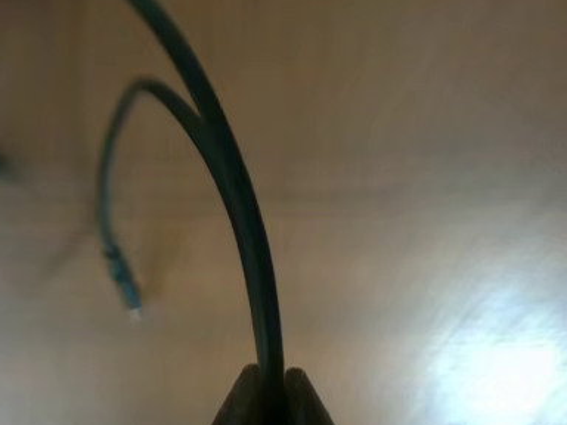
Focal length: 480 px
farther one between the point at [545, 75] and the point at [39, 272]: The point at [39, 272]
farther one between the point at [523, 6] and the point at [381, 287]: The point at [381, 287]
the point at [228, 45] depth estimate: 20.7 cm
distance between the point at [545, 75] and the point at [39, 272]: 25.6 cm
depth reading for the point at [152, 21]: 20.5 cm
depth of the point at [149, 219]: 23.2 cm
